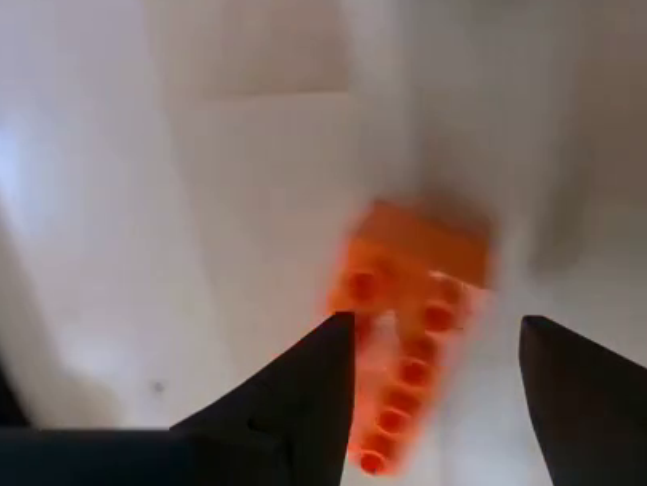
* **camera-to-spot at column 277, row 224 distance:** 13.6 centimeters
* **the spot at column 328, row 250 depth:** 13.4 centimeters
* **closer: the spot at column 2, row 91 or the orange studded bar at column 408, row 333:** the orange studded bar at column 408, row 333
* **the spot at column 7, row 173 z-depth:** 16.2 centimeters
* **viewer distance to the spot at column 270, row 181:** 13.1 centimeters
